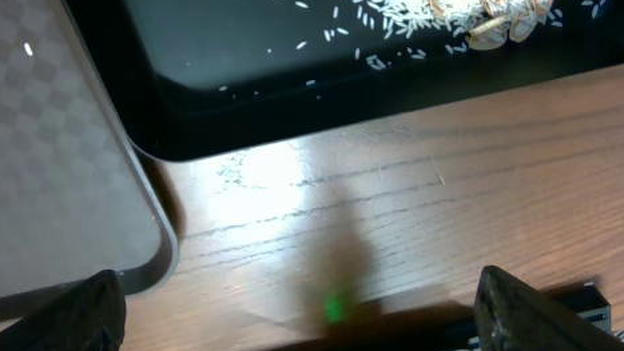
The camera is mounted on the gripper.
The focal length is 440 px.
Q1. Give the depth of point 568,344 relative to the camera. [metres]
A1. 0.071 m

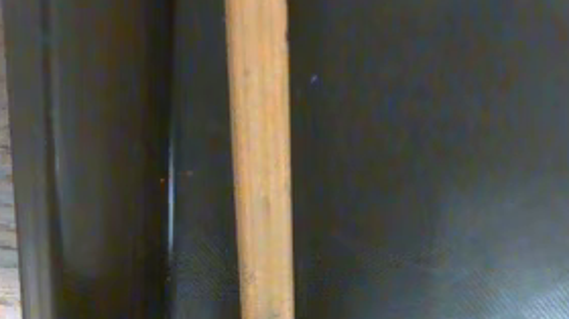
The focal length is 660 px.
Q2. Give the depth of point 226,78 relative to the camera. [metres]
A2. 0.080 m

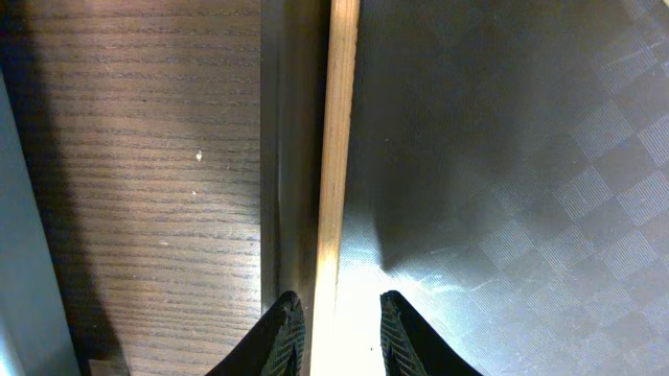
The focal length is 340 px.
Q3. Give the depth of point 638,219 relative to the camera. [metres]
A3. 0.098 m

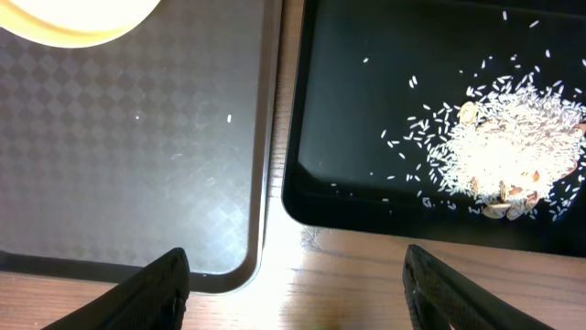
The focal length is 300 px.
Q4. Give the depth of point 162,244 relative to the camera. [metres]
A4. 0.294 m

